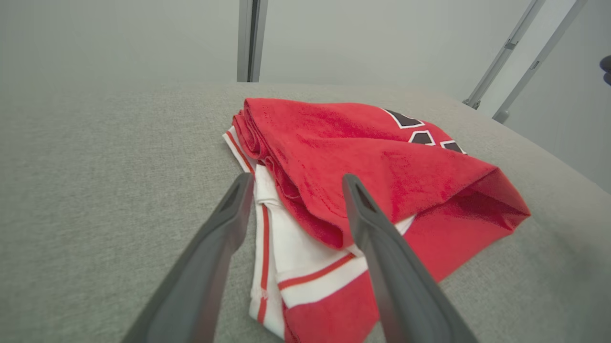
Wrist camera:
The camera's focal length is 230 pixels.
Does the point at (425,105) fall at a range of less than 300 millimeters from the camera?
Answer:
no
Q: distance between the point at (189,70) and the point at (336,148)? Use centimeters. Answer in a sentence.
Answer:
distance from the point at (189,70) to the point at (336,148) is roughly 54 centimeters
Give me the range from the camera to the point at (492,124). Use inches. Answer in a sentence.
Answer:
The camera is separated from the point at (492,124) by 18 inches.
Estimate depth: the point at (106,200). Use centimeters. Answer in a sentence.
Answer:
The point at (106,200) appears at a camera distance of 15 centimeters.
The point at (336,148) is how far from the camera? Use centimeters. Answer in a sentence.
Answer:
The camera is separated from the point at (336,148) by 19 centimeters.
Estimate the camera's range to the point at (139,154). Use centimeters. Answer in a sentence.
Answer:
The point at (139,154) lies at roughly 19 centimeters from the camera.
